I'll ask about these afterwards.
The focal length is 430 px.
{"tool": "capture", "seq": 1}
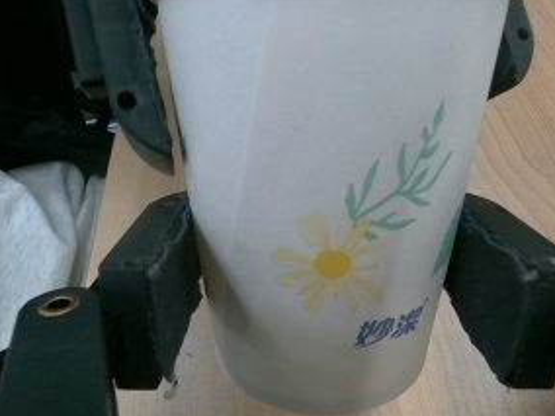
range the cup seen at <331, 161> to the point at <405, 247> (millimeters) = 22
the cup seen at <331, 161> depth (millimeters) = 64
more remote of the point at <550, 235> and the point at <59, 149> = point at <59, 149>
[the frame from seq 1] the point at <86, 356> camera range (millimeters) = 56
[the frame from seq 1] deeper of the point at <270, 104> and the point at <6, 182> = point at <6, 182>
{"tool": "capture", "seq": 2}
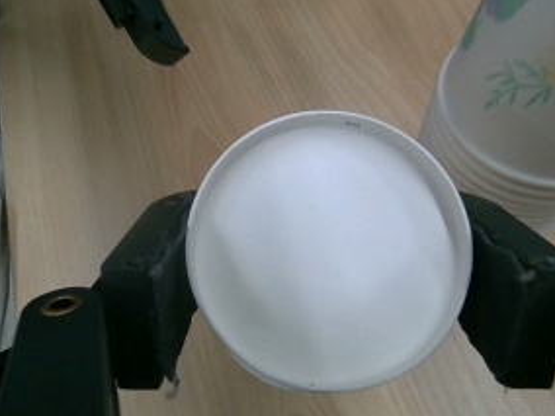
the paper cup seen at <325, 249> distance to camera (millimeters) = 81
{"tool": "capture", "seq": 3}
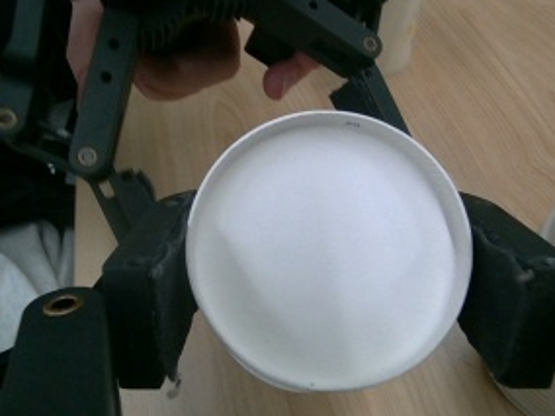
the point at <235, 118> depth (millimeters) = 339
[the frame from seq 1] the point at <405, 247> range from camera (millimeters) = 73
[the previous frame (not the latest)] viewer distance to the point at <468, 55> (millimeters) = 128
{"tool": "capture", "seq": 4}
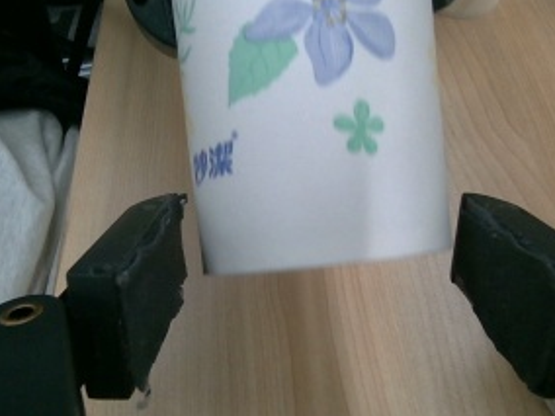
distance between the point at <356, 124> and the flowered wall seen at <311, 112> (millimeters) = 11
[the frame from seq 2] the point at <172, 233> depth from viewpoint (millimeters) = 79
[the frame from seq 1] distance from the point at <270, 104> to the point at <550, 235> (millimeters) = 196
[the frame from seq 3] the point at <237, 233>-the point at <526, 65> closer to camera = point at <237, 233>
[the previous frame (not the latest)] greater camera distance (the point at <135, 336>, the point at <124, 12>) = point at <124, 12>
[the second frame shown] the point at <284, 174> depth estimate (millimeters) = 85
